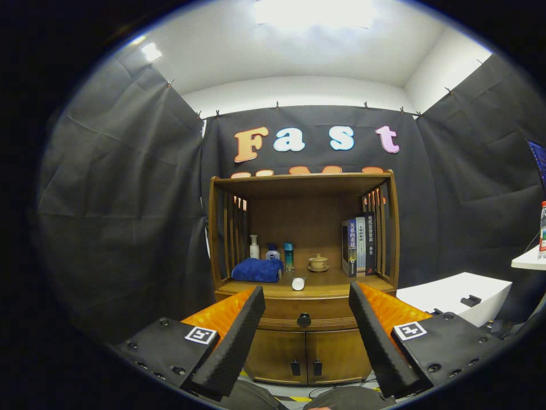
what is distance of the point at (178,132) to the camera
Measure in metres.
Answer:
Roughly 1.146 m.
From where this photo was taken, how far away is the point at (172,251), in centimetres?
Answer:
Roughly 94.6 cm.
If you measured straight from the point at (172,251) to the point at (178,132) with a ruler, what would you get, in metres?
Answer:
Roughly 0.930 m.
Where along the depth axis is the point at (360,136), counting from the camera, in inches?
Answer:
Roughly 51.4 in.
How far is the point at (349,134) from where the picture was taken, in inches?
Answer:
Roughly 51.9 in.
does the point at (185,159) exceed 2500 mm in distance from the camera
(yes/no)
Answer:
No.
